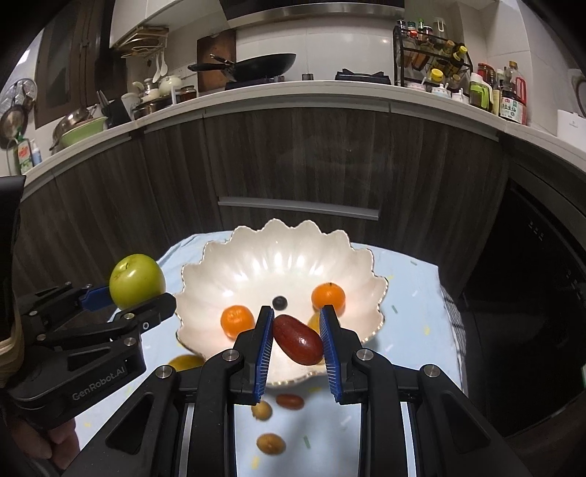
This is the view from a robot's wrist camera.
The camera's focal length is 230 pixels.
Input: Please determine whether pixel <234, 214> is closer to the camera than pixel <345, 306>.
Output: No.
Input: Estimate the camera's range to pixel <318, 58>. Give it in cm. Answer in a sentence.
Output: Along the camera's viewing axis, pixel <318, 58> is 81.2 cm out.
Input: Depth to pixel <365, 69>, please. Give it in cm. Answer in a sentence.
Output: The camera is separated from pixel <365, 69> by 79.1 cm.
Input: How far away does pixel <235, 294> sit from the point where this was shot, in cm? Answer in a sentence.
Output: Pixel <235, 294> appears at a camera distance of 34.8 cm.
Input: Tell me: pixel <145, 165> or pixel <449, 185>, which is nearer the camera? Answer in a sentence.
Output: Looking at pixel <145, 165> and pixel <449, 185>, what sits nearer the lens is pixel <449, 185>.
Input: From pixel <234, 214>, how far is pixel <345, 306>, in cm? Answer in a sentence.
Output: In the real scene, pixel <234, 214> and pixel <345, 306> are separated by 63.6 cm, point to point.
